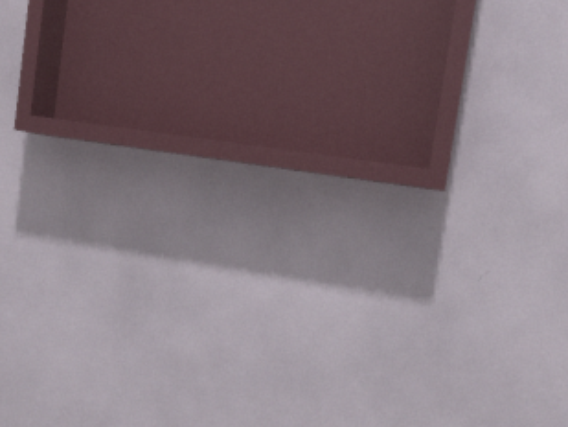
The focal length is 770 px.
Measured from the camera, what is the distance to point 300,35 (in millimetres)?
323

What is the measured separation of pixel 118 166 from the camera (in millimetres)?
343

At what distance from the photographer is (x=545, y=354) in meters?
0.30

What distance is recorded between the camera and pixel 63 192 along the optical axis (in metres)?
0.35

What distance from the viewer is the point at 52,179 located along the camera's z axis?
13.78 inches

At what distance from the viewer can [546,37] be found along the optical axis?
12.00 inches

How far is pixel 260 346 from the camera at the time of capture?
1.078 feet

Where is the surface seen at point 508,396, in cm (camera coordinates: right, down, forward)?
(9.0, 7.3, 30.6)

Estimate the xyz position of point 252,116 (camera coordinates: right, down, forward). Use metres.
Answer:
(-0.013, -0.040, 0.327)

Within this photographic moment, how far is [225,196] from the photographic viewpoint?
33.3 cm

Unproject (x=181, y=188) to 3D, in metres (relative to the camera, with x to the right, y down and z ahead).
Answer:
(-0.045, -0.011, 0.337)

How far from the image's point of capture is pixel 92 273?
0.35m
